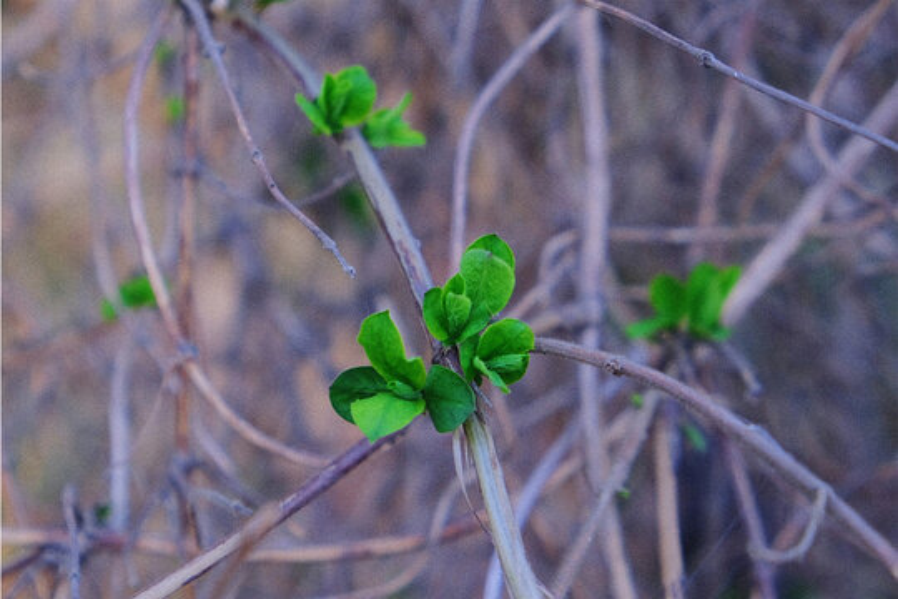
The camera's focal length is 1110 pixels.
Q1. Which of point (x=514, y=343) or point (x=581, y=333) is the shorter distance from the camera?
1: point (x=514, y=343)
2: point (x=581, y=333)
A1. 1

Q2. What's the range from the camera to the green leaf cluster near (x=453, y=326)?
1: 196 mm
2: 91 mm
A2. 1

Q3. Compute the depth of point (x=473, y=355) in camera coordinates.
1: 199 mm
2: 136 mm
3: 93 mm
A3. 1

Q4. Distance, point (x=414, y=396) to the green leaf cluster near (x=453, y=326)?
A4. 14 mm

